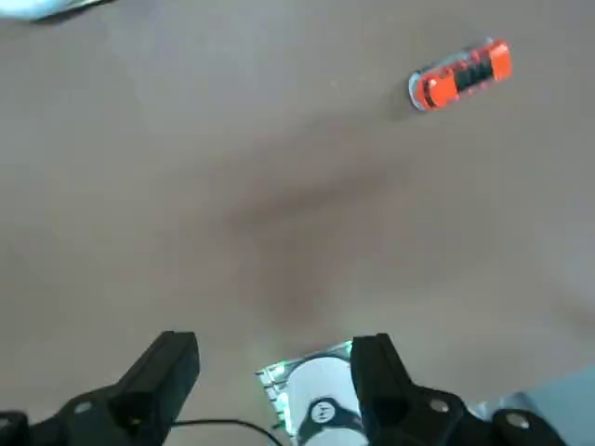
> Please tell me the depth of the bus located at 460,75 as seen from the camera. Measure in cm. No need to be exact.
approximately 46 cm
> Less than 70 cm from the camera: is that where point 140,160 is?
yep
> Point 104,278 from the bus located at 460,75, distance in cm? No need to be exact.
approximately 60 cm
